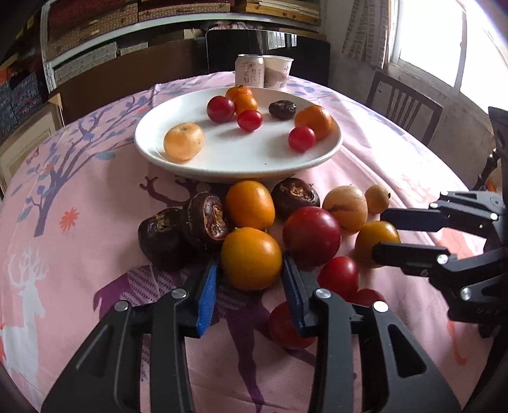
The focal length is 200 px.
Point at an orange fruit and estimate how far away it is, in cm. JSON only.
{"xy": [251, 257], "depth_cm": 10.2}
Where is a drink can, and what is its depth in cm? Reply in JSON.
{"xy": [249, 70], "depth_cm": 33.1}
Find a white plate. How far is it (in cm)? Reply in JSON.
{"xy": [222, 159], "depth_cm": 19.7}
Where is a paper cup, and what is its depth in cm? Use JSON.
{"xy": [278, 71], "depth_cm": 35.3}
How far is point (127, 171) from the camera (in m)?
0.19
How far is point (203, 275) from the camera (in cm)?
9.4
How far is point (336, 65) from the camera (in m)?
1.14
